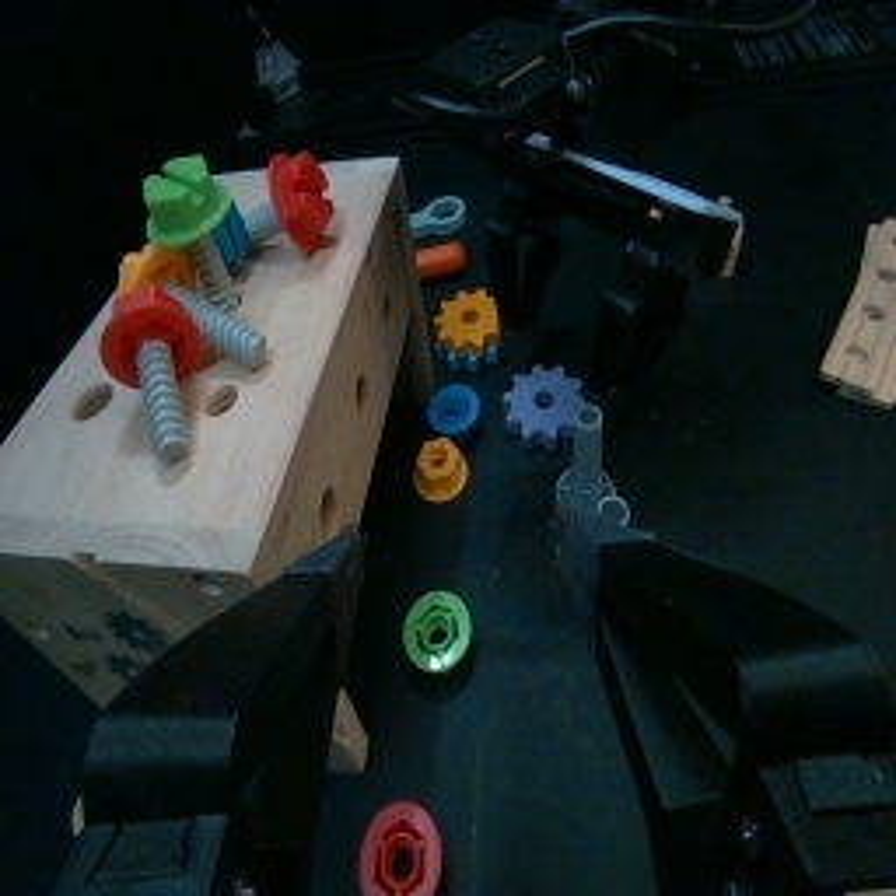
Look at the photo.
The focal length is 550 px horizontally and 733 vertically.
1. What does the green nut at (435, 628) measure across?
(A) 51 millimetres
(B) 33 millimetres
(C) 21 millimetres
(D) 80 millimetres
(B) 33 millimetres
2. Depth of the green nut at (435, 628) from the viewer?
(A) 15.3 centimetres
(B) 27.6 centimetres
(B) 27.6 centimetres
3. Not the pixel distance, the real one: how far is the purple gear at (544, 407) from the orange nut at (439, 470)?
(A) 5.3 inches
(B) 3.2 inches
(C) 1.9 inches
(B) 3.2 inches
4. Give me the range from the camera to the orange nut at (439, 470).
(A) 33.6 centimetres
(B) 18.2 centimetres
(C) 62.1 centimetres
(A) 33.6 centimetres
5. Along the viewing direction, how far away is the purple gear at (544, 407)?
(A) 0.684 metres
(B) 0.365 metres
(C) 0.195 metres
(B) 0.365 metres
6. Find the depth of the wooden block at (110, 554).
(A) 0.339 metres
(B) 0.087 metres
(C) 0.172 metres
(C) 0.172 metres
